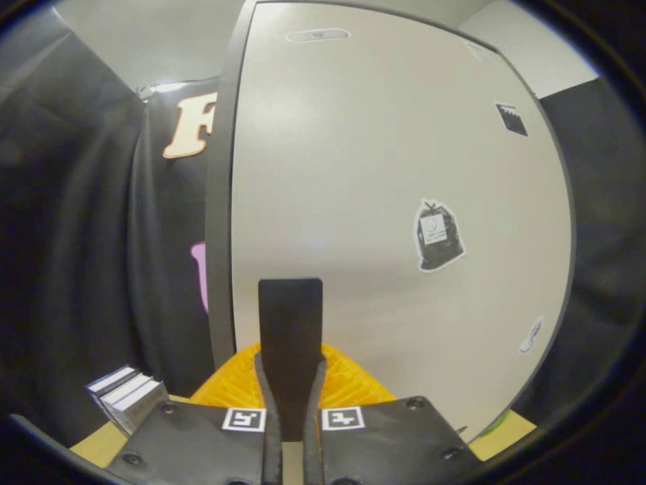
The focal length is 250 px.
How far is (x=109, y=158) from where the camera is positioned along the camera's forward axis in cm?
52.6

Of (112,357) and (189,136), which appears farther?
(189,136)

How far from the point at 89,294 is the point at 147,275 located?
0.200 meters

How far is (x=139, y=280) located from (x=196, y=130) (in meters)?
0.580

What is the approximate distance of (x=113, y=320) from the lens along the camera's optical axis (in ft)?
1.621

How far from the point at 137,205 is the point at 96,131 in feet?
1.089

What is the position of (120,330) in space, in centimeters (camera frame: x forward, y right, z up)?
(50.2, -56.6, -29.5)

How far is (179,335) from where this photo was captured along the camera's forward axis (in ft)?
1.858

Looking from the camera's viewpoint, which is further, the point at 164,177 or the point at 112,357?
the point at 164,177

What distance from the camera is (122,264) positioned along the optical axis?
552mm

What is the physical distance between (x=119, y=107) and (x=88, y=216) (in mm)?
474

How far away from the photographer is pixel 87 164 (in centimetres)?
44.6

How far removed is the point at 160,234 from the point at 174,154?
0.311 m

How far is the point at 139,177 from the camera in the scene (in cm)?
60.4

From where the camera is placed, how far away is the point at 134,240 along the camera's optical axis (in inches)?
22.55

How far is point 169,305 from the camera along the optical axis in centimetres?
57.7

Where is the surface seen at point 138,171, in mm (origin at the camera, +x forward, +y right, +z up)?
(606, -571, 260)

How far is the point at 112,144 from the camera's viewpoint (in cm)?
53.2

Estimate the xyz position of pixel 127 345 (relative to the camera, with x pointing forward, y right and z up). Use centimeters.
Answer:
(50.4, -55.2, -35.2)

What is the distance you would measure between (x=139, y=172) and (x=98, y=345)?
2.042ft
